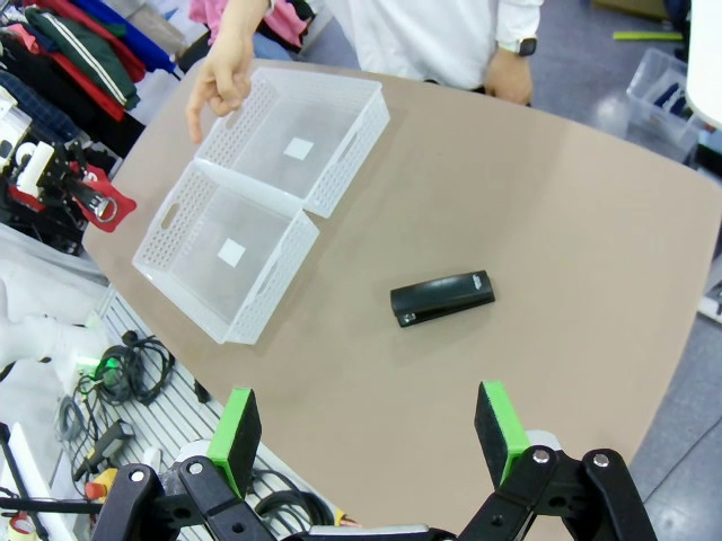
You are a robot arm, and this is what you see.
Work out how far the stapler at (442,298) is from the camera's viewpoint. Depth: 449 mm.
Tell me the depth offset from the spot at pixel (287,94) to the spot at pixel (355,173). That's about -110 mm.
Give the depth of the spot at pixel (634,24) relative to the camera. The camera is 1456 mm from the spot at pixel (634,24).
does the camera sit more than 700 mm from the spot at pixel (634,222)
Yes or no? no
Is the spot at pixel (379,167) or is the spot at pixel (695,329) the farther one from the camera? The spot at pixel (695,329) is farther.
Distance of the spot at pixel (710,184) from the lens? I'd estimate 386 mm.
